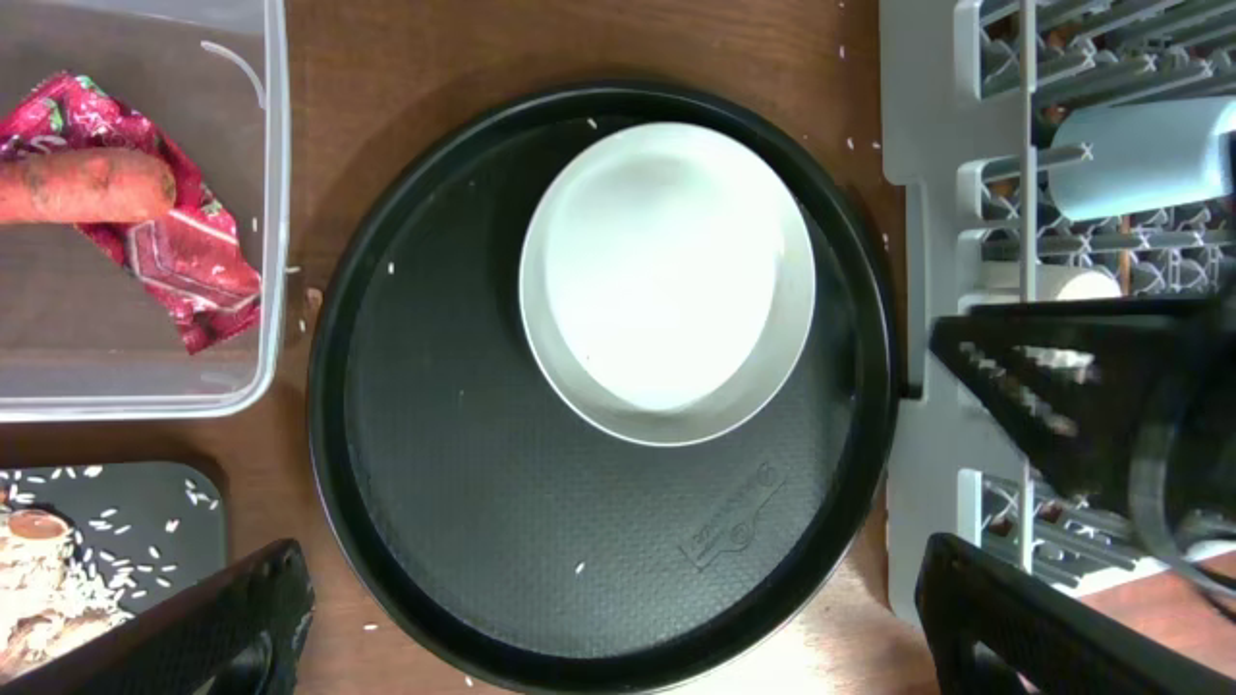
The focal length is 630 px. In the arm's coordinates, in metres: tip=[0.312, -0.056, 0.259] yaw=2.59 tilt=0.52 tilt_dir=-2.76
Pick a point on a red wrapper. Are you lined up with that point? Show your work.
Red wrapper: at (178, 250)
Spot straight below the gripper: (462, 386)
Gap right in the image ≈ -0.132 m
Gap up in the image ≈ 0.069 m
Image right, in the arm's axes = (cos(yaw), sin(yaw)) = (cos(2.59), sin(2.59)) = (-0.852, 0.524)
Image up, in the arm's axes = (-sin(yaw), cos(yaw)) = (-0.524, -0.852)
Move = gap right × image right + gap up × image up = -0.132 × (-0.852, 0.524) + 0.069 × (-0.524, -0.852) = (0.076, -0.128) m
Target = tip + move = (0.312, -0.056) + (0.076, -0.128) = (0.388, -0.184) m
Distance to move = √(0.076² + (-0.128)²) = 0.149 m
Lined up (within 0.02 m)? 0.149 ≥ 0.02, so no
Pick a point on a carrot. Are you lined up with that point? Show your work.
Carrot: at (109, 184)
Spot straight below the gripper: (462, 386)
Gap right in the image ≈ -0.151 m
Gap up in the image ≈ 0.094 m
Image right, in the arm's axes = (cos(yaw), sin(yaw)) = (cos(2.59), sin(2.59)) = (-0.852, 0.524)
Image up, in the arm's axes = (-sin(yaw), cos(yaw)) = (-0.524, -0.852)
Move = gap right × image right + gap up × image up = -0.151 × (-0.852, 0.524) + 0.094 × (-0.524, -0.852) = (0.079, -0.159) m
Target = tip + move = (0.312, -0.056) + (0.079, -0.159) = (0.391, -0.215) m
Distance to move = √(0.079² + (-0.159)²) = 0.178 m
Lined up (within 0.02 m)? 0.178 ≥ 0.02, so no
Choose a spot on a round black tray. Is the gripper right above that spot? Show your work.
Round black tray: at (582, 558)
Spot straight below the gripper: (462, 386)
Gap right in the image ≈ 0.070 m
Gap up in the image ≈ -0.107 m
Image right, in the arm's axes = (cos(yaw), sin(yaw)) = (cos(2.59), sin(2.59)) = (-0.852, 0.524)
Image up, in the arm's axes = (-sin(yaw), cos(yaw)) = (-0.524, -0.852)
Move = gap right × image right + gap up × image up = 0.070 × (-0.852, 0.524) + (-0.107) × (-0.524, -0.852) = (-0.004, 0.128) m
Target = tip + move = (0.312, -0.056) + (-0.004, 0.128) = (0.308, 0.072) m
Distance to move = √((-0.004)² + 0.128²) = 0.128 m
Lined up (within 0.02 m)? 0.128 ≥ 0.02, so no
